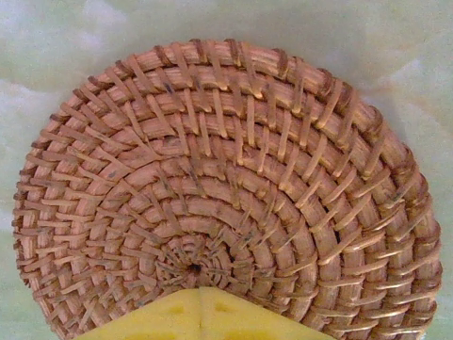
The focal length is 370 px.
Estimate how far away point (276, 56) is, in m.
0.077
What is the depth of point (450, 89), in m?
0.073
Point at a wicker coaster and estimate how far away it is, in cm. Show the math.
Position in the image: (219, 182)
Edges: (20, 170), (440, 233)
Span in pixels = √((440 - 20)² + (233 - 170)²) = 425 px
Actual span ≈ 10.0 cm
Distance = focal length × actual span / span in pixels = 370 × 10.0 / 425 = 8.7 cm
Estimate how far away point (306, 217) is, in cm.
8.1
